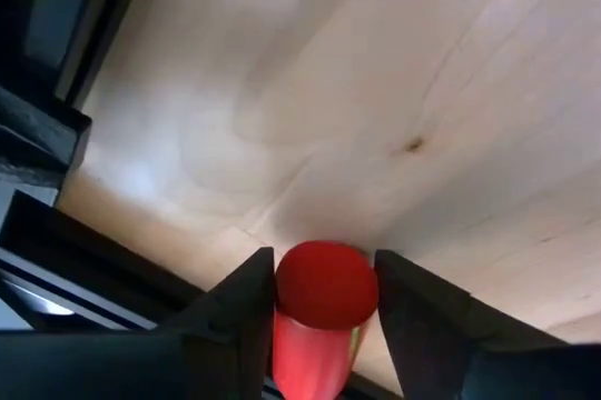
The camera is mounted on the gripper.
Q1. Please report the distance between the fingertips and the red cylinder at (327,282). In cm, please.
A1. 1.1 centimeters

